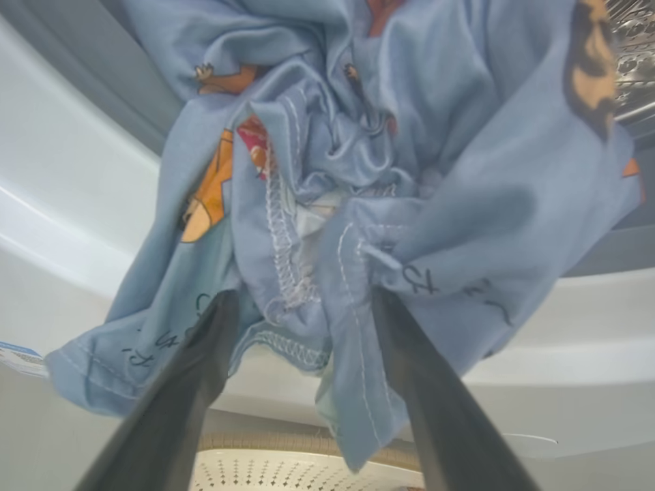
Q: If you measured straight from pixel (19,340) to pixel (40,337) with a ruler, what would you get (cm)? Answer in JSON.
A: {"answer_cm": 2.7}
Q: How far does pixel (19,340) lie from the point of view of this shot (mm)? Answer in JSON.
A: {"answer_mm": 206}
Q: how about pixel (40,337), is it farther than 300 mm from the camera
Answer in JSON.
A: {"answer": false}
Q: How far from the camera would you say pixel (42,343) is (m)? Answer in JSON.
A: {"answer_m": 0.203}
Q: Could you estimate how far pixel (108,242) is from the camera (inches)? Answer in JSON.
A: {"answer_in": 5.5}
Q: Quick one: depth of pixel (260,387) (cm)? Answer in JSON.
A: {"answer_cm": 23.7}
